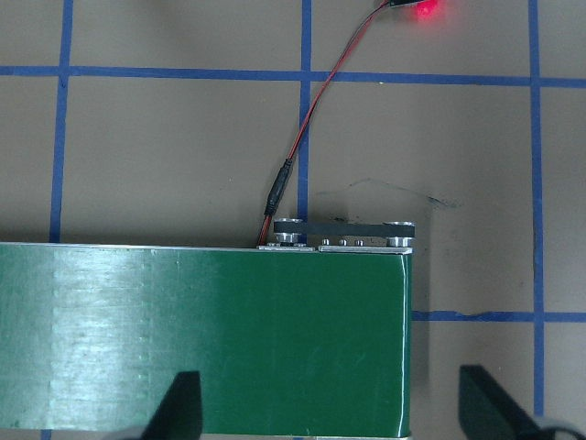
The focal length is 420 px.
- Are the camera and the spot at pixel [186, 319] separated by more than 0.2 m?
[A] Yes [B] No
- A
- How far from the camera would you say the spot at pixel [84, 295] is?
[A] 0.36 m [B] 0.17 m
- A
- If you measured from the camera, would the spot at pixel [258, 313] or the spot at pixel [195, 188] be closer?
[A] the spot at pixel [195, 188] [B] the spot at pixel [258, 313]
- B
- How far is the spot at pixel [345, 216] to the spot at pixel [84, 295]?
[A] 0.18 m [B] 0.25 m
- B
